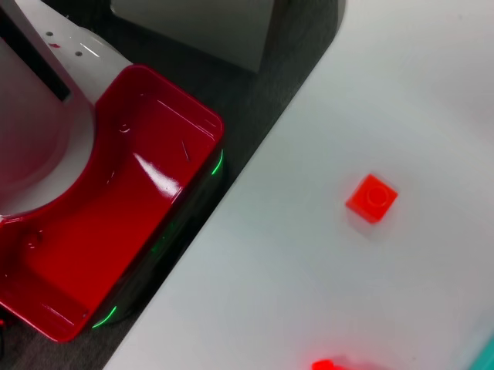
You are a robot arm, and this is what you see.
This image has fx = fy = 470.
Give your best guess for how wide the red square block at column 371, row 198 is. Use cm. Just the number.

1.6

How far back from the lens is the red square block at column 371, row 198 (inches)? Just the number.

7.9

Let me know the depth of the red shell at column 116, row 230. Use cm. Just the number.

71.8

